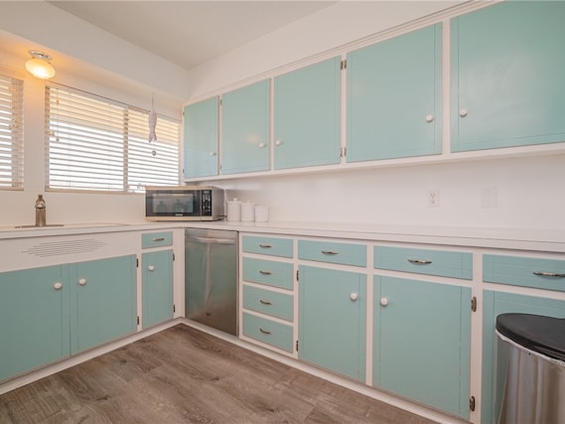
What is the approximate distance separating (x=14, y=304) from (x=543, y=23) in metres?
3.23

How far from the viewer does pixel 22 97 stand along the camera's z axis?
2115 millimetres

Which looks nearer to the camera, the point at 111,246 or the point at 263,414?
the point at 263,414

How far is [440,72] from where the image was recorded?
1.53m

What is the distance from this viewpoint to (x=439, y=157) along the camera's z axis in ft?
5.10

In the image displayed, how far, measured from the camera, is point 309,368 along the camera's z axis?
1810mm

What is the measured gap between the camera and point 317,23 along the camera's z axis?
2.02 m

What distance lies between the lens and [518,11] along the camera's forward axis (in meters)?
1.32

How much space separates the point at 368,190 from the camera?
2114 millimetres

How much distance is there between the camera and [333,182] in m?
2.31

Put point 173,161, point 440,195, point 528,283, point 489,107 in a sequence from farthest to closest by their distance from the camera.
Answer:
point 173,161 > point 440,195 > point 489,107 > point 528,283

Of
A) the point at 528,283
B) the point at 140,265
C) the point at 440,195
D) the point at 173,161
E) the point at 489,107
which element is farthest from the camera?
the point at 173,161

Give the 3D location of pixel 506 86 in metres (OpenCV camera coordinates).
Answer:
(1.17, -0.65, 1.35)

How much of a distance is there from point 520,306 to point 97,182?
316 cm

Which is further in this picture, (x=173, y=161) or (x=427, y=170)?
(x=173, y=161)

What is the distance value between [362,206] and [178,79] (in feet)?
7.57

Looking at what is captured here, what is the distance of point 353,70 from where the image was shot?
1.83 m

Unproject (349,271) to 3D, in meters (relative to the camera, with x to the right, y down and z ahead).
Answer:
(0.41, 0.36, 1.61)

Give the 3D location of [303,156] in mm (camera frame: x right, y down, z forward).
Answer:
(168, -438, 2106)

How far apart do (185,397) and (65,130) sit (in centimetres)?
228

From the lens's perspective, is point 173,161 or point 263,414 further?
point 173,161

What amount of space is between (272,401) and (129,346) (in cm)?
131

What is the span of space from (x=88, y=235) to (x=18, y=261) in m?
0.38
